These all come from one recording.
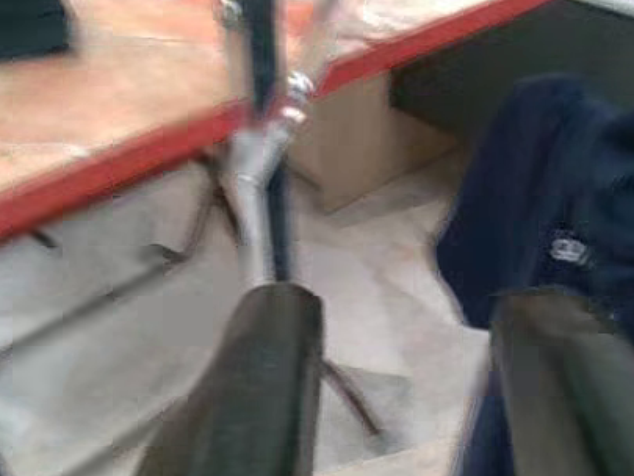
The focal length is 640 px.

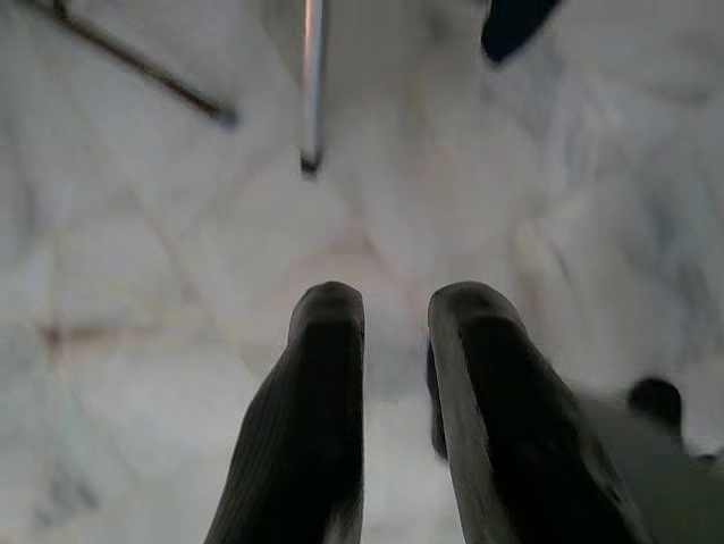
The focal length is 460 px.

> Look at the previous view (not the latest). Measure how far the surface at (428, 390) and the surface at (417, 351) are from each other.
3.2 inches
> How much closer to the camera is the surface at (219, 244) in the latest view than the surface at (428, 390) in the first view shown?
13.9 inches
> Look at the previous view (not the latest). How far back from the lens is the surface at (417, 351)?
41.5 inches
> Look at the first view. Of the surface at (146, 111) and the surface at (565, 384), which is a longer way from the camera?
The surface at (146, 111)
